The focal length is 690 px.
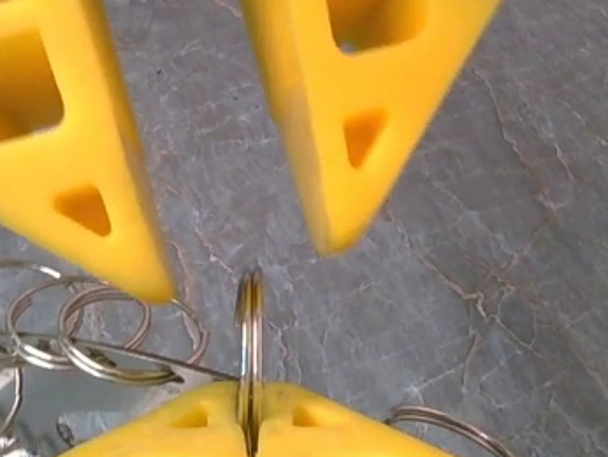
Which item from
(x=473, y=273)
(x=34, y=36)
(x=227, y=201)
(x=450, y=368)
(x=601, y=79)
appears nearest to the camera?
(x=34, y=36)

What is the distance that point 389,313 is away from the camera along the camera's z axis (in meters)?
0.315

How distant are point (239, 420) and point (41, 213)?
0.033m

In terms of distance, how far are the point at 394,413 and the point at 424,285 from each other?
0.063 metres

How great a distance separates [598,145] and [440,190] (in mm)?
90

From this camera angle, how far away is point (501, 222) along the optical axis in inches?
13.44

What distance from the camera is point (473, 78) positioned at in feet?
1.294

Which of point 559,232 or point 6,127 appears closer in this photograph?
point 6,127

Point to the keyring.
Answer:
(252, 317)

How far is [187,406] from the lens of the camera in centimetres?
8.4

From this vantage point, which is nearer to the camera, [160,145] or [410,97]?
[410,97]

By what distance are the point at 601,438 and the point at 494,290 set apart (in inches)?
2.82

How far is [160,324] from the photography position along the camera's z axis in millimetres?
311

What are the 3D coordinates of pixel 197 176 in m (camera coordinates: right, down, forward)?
(-0.056, -0.027, 0.357)

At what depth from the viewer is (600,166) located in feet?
1.179

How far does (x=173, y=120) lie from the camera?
0.378 meters

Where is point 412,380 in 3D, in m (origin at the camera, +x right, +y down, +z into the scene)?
(0.045, 0.063, 0.298)

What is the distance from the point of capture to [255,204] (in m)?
0.347
